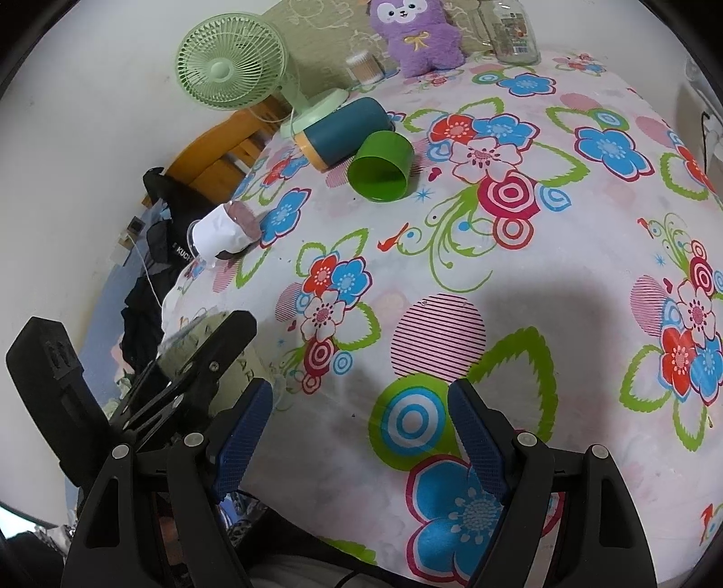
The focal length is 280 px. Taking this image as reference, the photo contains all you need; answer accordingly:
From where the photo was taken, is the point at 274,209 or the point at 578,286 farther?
the point at 274,209

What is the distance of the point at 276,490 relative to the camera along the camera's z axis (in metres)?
0.164

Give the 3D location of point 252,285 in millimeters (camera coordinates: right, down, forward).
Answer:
(-116, -26, 286)

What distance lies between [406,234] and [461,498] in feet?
0.594

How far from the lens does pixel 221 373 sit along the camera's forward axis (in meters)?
0.126

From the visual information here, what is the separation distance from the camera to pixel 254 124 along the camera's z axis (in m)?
0.583

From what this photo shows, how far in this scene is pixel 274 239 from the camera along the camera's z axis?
30.4cm

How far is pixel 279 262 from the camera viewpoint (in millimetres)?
276

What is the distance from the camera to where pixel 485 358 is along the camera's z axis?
0.139 meters

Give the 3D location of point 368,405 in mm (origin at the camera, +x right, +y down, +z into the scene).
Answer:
(6, 58, 162)

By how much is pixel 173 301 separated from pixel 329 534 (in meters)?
0.631

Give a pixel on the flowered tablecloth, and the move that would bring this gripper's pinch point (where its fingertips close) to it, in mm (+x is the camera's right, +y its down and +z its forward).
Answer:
(496, 272), offset (83, -59, 26)

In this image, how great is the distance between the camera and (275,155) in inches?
18.10

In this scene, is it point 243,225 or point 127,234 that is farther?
point 127,234

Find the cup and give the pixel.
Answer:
(238, 378)

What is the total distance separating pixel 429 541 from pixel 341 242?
23.2cm

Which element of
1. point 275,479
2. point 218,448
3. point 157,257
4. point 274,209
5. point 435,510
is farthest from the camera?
point 157,257

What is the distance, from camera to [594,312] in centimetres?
11.3

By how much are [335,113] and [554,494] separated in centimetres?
39.4
